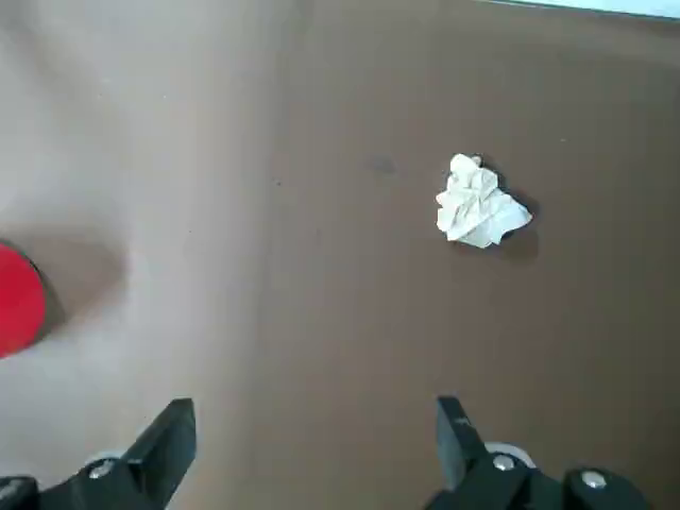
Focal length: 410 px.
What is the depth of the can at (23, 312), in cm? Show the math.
Real size: about 14.1 cm
Endpoints: (23, 255), (23, 349)
Size in the image = 349 - 255 = 94 px
Depth = focal length * real size / size in the image = 410 * 14.1 / 94 = 61.5 cm
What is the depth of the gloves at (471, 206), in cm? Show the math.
Real size: about 12.3 cm
Endpoints: (447, 178), (501, 240)
Size in the image = sqrt((501 - 447)^2 + (240 - 178)^2) = 82 px
Depth = focal length * real size / size in the image = 410 * 12.3 / 82 = 61.5 cm
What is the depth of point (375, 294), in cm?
64.5
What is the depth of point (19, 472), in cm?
65.9
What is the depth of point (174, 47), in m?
0.606
